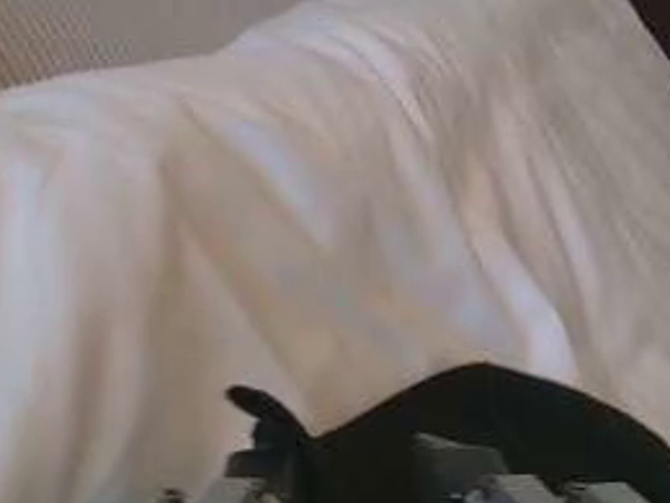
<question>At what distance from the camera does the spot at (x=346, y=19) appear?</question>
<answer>23.4 inches</answer>
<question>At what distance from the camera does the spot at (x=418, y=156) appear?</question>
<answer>17.6 inches</answer>
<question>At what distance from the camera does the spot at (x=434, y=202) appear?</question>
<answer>17.1 inches</answer>
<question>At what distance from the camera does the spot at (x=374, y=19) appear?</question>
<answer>24.0 inches</answer>
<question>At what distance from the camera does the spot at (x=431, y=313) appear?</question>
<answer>15.8 inches</answer>
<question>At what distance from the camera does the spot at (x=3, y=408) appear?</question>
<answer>7.9 inches</answer>
